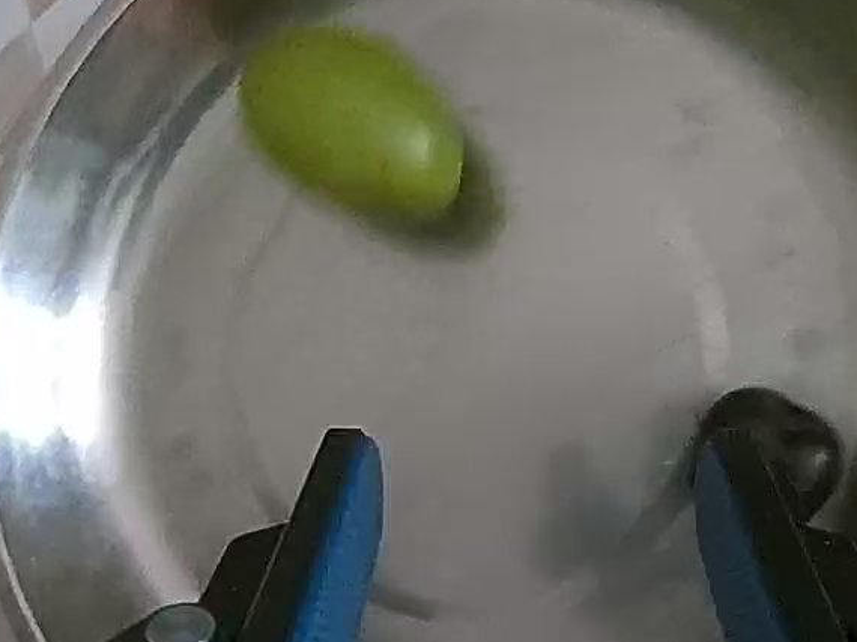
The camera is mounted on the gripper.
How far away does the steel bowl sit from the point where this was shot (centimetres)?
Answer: It's 19.2 cm away.
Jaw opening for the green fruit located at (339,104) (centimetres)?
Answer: About 3.6 cm, judging by the image.
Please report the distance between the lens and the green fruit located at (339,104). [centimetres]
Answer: About 18.9 cm.
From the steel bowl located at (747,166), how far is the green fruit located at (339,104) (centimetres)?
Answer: It comes to 8.7 cm.
